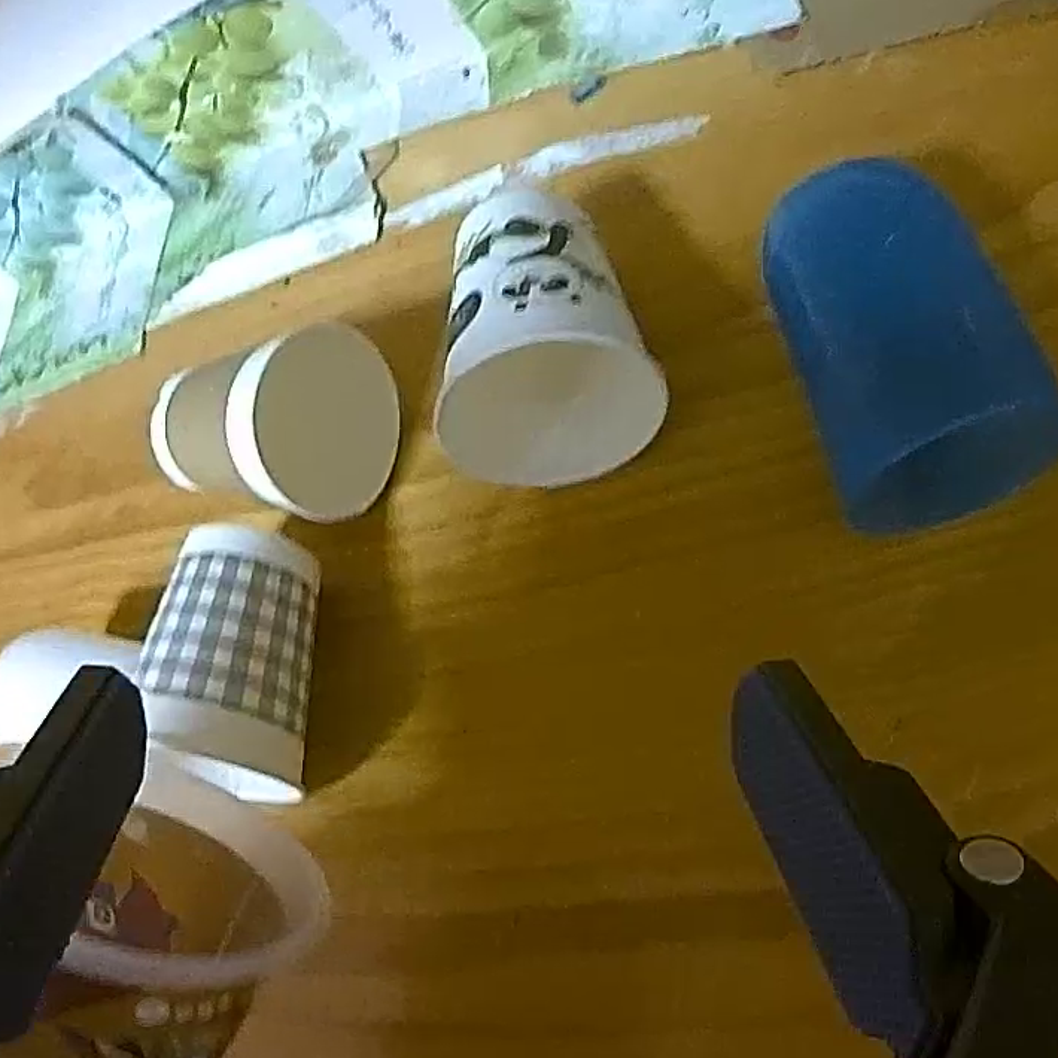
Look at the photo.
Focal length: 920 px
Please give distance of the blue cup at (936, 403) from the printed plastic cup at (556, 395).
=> That's roughly 11.9 cm.
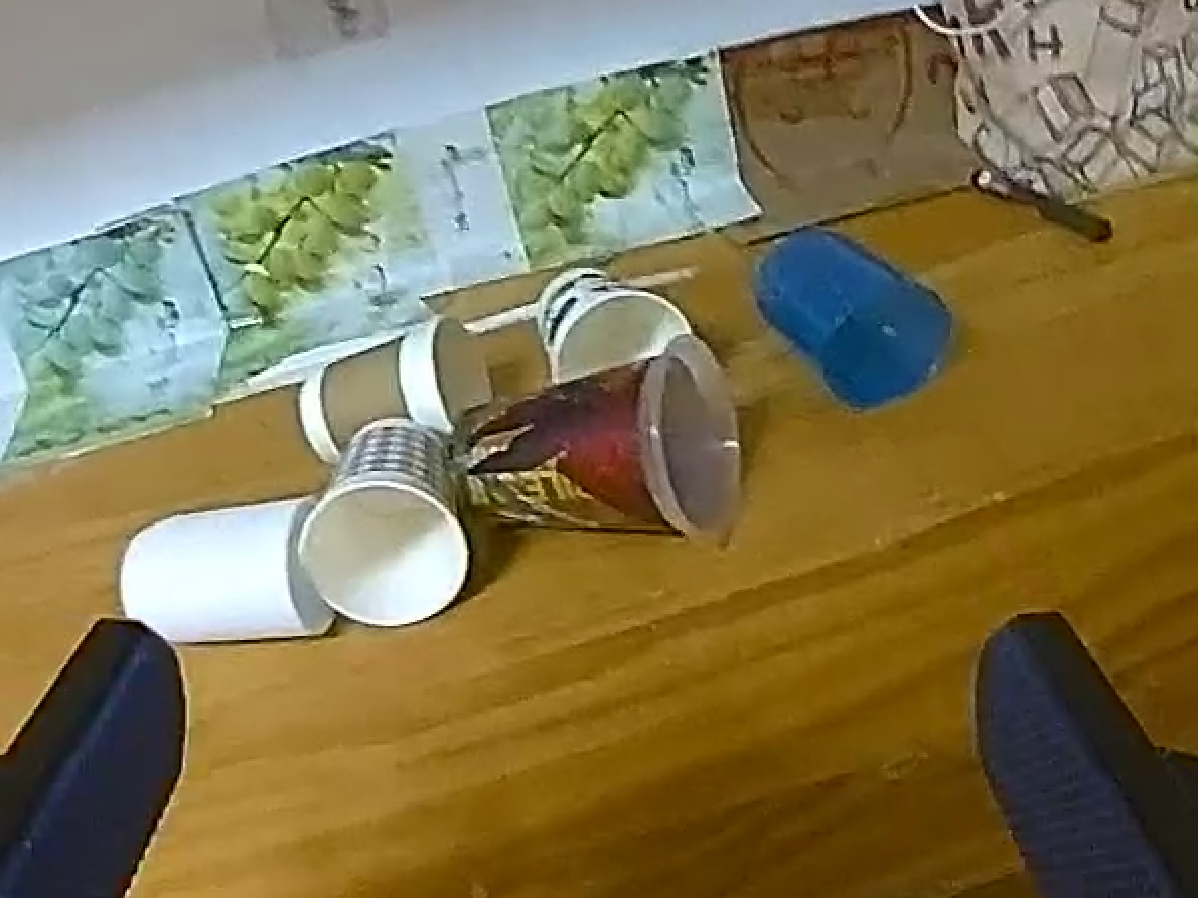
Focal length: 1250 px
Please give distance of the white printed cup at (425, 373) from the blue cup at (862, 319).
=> That's roughly 21.0 cm.
